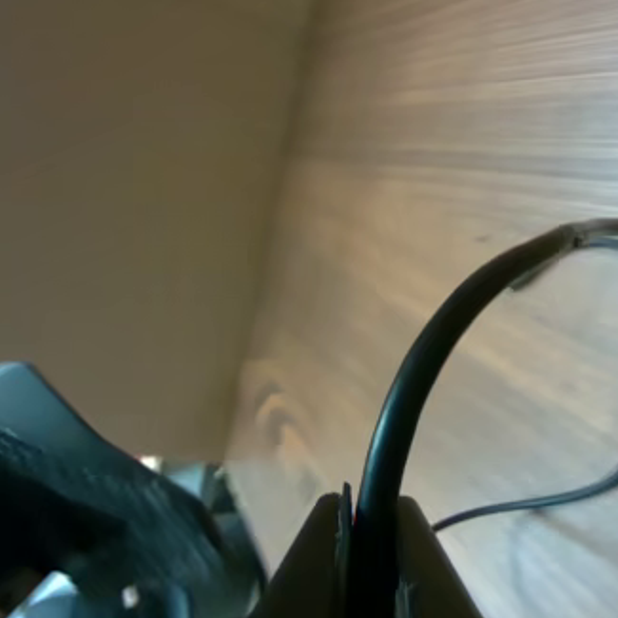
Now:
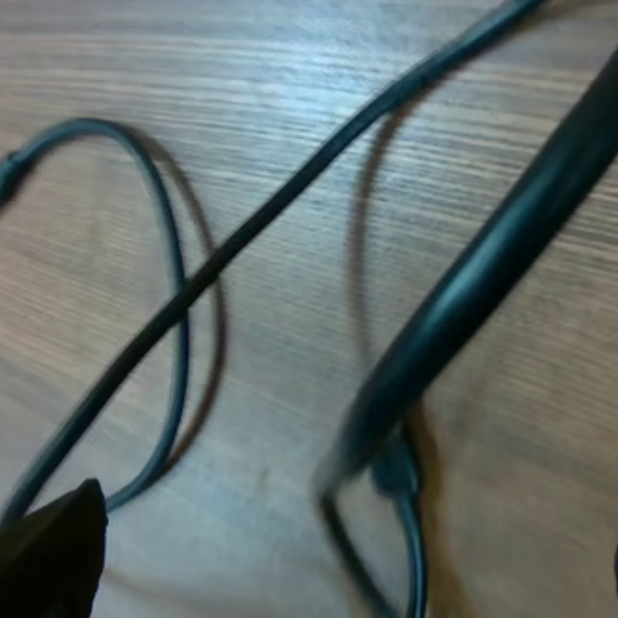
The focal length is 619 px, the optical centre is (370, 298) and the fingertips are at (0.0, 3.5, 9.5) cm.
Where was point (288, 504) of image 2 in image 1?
out of view
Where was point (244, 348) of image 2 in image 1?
out of view
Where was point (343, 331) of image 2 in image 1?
out of view
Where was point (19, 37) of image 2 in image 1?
[555, 179]
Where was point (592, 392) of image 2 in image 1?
out of view
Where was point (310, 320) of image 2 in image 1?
out of view
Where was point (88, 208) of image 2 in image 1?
[590, 295]
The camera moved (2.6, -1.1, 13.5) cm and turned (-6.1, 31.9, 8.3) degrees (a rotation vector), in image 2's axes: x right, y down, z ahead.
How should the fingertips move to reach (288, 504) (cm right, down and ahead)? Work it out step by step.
In image 1: out of view, so can't triangulate
Depth: about 20.8 cm
Right of the camera = (x - centre x) * depth / focal length = (288 - 370) * 20.8 / 619 = -2.8 cm
Down from the camera = (y - centre y) * depth / focal length = (504 - 298) * 20.8 / 619 = 6.9 cm
Offset = (right, down, depth) - fingertips = (-2.8, 6.9, 20.8) - (0.0, 3.5, 9.5) = (-2.8, 3.4, 11.3) cm
Between the fingers? no
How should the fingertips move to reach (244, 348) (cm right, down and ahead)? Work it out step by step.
In image 1: out of view, so can't triangulate
Depth: about 21.2 cm
Right of the camera = (x - centre x) * depth / focal length = (244 - 370) * 21.2 / 619 = -4.3 cm
Down from the camera = (y - centre y) * depth / focal length = (348 - 298) * 21.2 / 619 = 1.7 cm
Offset = (right, down, depth) - fingertips = (-4.3, 1.7, 21.2) - (0.0, 3.5, 9.5) = (-4.3, -1.8, 11.7) cm
Between the fingers? no
